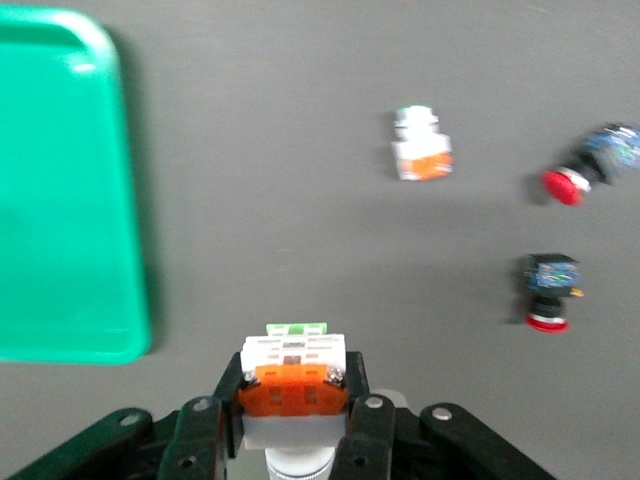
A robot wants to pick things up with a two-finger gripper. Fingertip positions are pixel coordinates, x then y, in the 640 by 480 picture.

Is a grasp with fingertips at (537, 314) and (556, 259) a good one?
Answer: No

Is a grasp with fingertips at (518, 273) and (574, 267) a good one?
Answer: Yes

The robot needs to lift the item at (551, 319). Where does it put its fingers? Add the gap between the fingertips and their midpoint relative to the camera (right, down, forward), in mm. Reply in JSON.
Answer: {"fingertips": [[516, 289], [577, 285]], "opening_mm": 63, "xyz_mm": [232, 45, 399]}

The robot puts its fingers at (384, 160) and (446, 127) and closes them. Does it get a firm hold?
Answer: Yes

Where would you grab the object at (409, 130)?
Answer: [[385, 149], [448, 138]]

